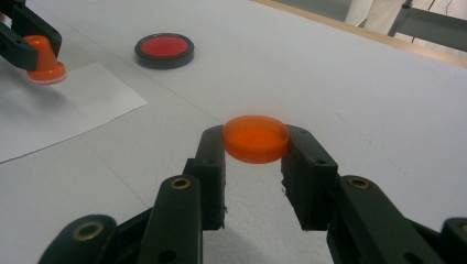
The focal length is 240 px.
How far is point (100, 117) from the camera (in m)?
0.209
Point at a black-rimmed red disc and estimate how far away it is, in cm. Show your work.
Pixel: (164, 50)
Endpoints: (136, 51), (193, 51)
Apparent span = 193 - 136 = 57 px
Actual span ≈ 6.5 cm
Distance = focal length * actual span / apparent span = 240 * 6.5 / 57 = 27.4 cm
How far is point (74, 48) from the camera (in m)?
0.291
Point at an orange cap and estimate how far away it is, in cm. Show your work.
Pixel: (49, 74)
Endpoints: (43, 36), (47, 83)
Apparent span = sqrt((47 - 43)^2 + (83 - 36)^2) = 47 px
Actual span ≈ 3.6 cm
Distance = focal length * actual span / apparent span = 240 * 3.6 / 47 = 18.4 cm
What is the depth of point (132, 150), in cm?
18.5
